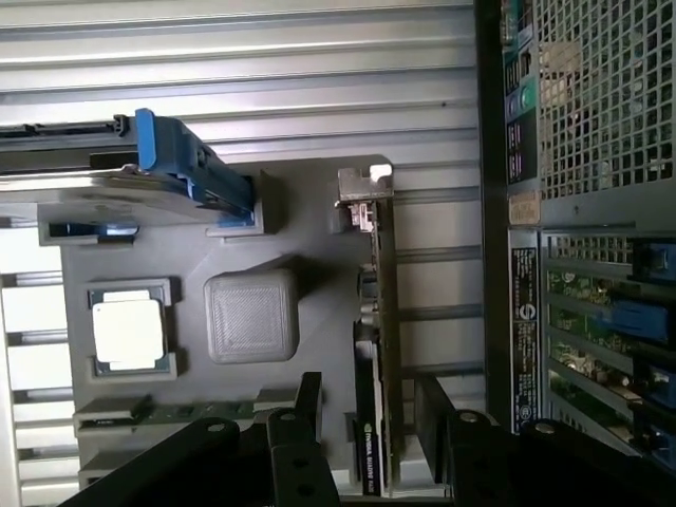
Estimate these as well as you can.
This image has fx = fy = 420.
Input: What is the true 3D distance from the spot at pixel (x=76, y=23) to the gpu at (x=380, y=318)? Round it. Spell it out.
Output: twenty-eight centimetres
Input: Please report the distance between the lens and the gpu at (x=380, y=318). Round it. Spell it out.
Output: twenty centimetres
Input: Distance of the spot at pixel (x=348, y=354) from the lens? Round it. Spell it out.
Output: twenty-seven centimetres
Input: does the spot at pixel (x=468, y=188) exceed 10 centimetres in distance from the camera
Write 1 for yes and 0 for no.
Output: 1
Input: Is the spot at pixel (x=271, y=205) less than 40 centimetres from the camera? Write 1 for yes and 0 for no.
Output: 1
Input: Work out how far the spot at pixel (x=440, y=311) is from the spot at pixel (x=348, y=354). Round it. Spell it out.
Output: seven centimetres
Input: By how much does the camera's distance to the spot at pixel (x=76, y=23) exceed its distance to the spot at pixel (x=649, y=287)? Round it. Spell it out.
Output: thirteen centimetres
